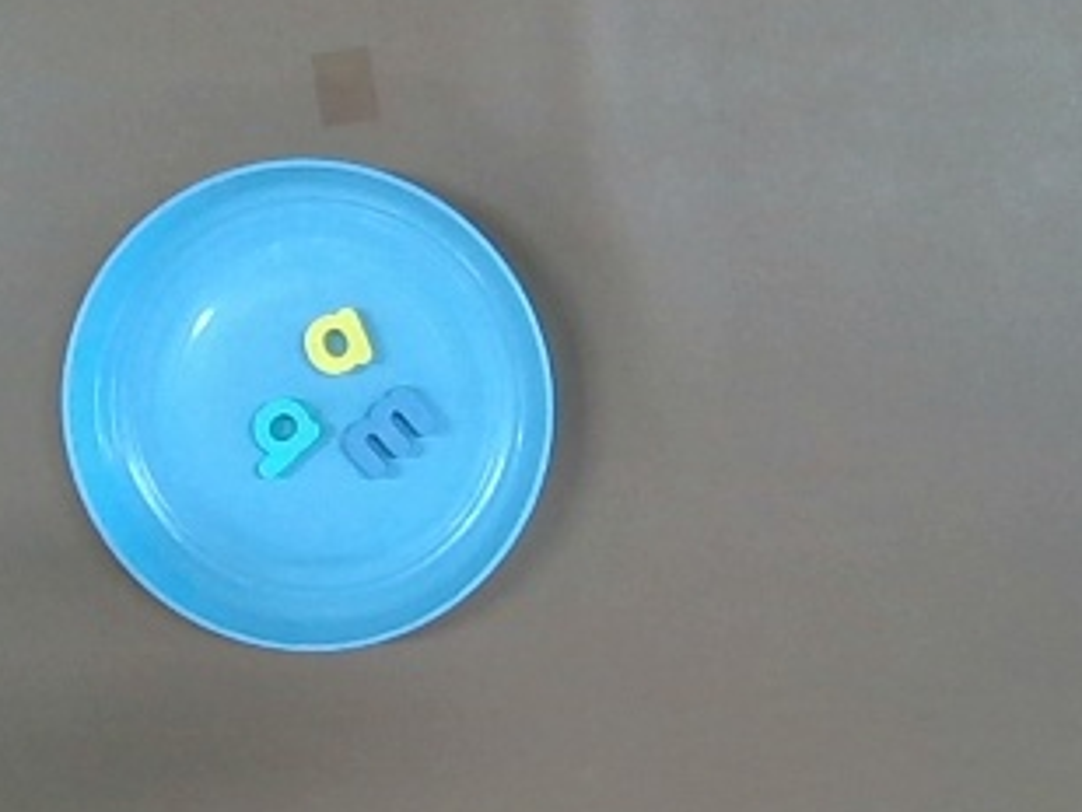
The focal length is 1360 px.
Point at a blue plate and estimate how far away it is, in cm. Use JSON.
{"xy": [313, 397], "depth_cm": 56.2}
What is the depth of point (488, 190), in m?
0.556
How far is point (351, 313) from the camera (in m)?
0.555
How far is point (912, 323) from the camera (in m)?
0.557
